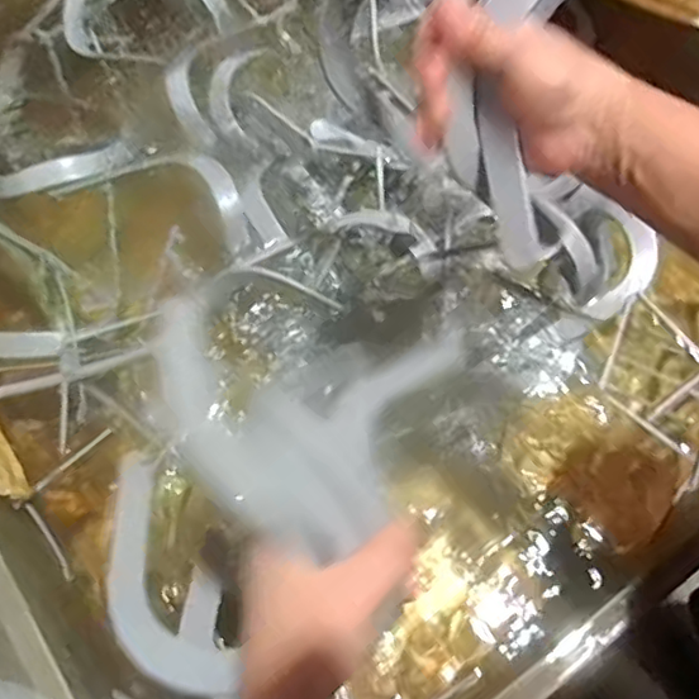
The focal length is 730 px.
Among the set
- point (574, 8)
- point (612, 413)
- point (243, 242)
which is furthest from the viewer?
point (574, 8)

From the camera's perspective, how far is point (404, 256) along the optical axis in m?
0.69

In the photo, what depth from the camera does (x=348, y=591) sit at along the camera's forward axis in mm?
328

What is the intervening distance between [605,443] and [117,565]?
41.8cm

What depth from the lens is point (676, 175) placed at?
1.193 ft

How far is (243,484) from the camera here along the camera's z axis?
1.111 feet

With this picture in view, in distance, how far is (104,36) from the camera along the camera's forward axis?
814 millimetres

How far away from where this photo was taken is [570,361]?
2.159 ft

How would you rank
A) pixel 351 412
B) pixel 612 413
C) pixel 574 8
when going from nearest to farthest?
1. pixel 351 412
2. pixel 612 413
3. pixel 574 8

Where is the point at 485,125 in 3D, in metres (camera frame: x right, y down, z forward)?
(0.076, -0.125, 0.409)

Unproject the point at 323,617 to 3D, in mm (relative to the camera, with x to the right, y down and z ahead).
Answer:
(-12, 119, 320)

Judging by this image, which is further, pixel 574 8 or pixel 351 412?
pixel 574 8

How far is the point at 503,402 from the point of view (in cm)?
64.8

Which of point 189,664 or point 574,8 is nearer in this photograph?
point 189,664

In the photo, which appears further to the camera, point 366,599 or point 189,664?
point 189,664

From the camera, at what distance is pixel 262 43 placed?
31.94 inches

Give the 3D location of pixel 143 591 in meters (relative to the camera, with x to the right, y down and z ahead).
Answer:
(-0.124, 0.146, 0.432)

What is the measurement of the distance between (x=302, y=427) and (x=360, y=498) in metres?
0.05

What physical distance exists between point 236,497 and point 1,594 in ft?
1.01

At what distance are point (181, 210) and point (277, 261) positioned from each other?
0.22m

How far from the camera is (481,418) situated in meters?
0.64

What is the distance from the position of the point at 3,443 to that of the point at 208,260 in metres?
0.31
